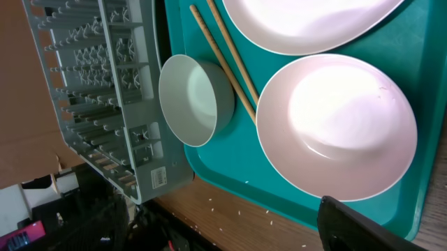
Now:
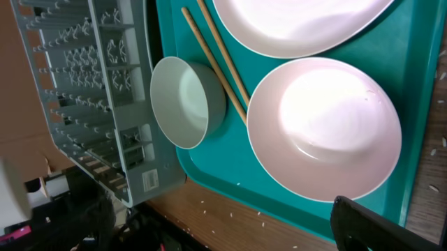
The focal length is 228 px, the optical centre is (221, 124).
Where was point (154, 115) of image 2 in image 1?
[162, 113]
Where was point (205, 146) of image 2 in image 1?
[213, 144]
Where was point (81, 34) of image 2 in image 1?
[91, 33]
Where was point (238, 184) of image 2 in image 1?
[246, 182]
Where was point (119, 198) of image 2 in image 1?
[127, 195]
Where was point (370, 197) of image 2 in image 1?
[382, 197]
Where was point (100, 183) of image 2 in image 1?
[109, 180]
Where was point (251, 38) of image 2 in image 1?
[260, 35]
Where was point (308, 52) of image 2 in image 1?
[319, 49]
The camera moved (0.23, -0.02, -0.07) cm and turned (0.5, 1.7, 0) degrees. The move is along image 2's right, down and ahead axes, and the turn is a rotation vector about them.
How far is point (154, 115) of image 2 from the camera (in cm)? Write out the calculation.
Match in image 1: (162, 113)
Lens distortion: small
Corrected for the turn = (162, 113) rotated by (-0.5, -1.7, 0) degrees = (155, 115)
Parallax in x = 155 - 154 = 1 px, too small to triangulate
Estimated depth: about 34.6 cm
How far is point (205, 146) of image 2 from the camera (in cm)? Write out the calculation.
Match in image 1: (213, 144)
Lens distortion: small
Corrected for the turn = (213, 144) rotated by (-0.5, -1.7, 0) degrees = (206, 146)
Parallax in x = 206 - 205 = 1 px, too small to triangulate
Estimated depth: about 34.6 cm
